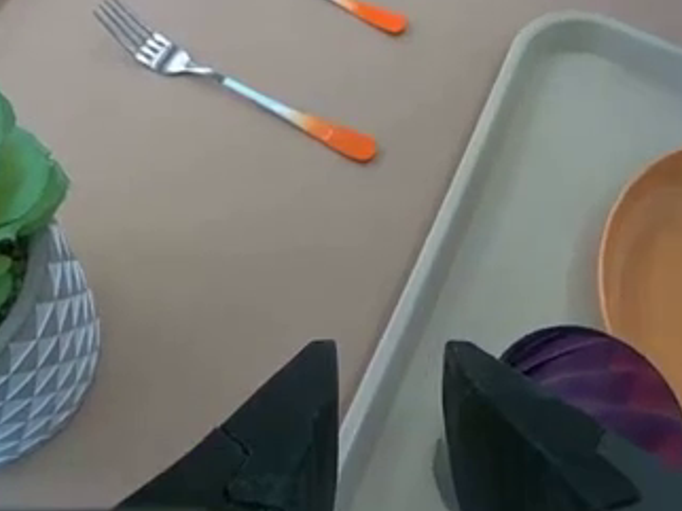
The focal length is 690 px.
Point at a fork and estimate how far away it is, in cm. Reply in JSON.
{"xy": [151, 49], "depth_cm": 47.0}
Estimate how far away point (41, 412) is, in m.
0.313
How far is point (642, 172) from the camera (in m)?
0.445
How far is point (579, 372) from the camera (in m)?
0.270
